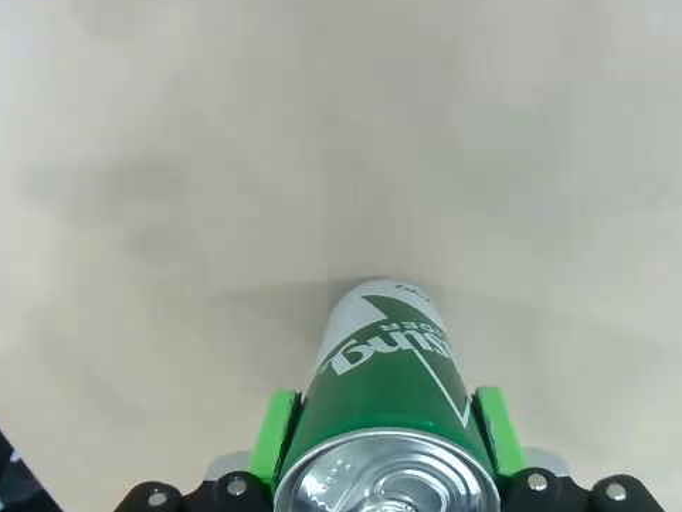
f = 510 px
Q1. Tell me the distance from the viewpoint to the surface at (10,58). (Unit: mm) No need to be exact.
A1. 209 mm

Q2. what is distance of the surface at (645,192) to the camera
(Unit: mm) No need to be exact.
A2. 210 mm

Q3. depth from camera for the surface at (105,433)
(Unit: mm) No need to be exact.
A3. 252 mm

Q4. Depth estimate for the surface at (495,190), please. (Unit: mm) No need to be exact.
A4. 214 mm

